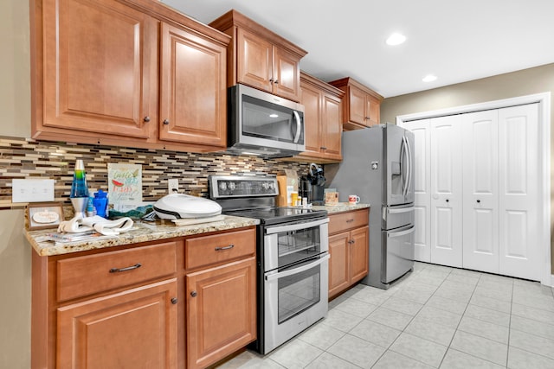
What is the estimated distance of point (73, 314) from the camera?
3.58 feet

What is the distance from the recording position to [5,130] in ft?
4.63

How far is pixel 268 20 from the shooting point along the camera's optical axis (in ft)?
7.16

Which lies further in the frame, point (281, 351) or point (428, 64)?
point (428, 64)

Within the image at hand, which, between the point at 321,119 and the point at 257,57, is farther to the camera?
the point at 321,119

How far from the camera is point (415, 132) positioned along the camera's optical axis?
13.0 feet

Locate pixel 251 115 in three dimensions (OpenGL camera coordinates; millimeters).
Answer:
(-192, 521, -2092)

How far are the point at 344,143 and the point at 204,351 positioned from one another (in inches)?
101

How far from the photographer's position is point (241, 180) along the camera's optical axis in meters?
2.43

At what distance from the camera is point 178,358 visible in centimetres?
144

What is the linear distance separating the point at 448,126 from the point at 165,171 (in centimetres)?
357

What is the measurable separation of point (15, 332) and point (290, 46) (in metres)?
2.62

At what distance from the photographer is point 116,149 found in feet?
5.86

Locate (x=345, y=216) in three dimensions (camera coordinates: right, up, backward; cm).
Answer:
(67, -31, -273)

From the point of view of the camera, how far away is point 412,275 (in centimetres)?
343

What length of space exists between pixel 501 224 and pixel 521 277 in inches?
24.9

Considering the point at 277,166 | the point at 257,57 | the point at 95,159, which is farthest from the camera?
the point at 277,166

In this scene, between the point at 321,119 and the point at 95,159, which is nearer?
the point at 95,159

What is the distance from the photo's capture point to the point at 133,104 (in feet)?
5.14

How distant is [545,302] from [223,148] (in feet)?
10.7

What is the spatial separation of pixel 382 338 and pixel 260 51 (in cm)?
236

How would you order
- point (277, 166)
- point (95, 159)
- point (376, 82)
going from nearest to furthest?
point (95, 159), point (277, 166), point (376, 82)

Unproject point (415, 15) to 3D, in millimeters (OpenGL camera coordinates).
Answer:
(1066, 1302, -2135)
